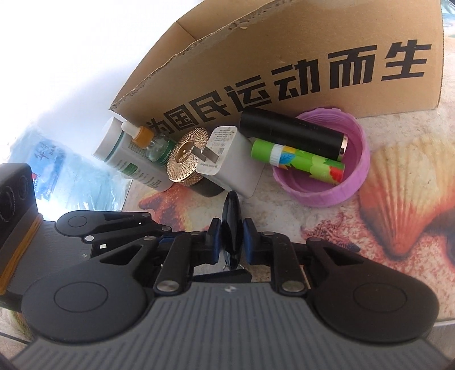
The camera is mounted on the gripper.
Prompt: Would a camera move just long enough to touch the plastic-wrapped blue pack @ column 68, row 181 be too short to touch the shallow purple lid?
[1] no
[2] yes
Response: 1

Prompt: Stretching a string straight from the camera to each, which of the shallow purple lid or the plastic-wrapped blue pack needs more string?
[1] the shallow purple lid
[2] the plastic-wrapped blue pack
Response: 2

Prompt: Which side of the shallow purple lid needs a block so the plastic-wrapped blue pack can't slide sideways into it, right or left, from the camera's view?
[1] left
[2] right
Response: 1

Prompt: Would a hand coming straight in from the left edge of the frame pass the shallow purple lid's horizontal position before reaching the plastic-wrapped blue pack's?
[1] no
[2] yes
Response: 1

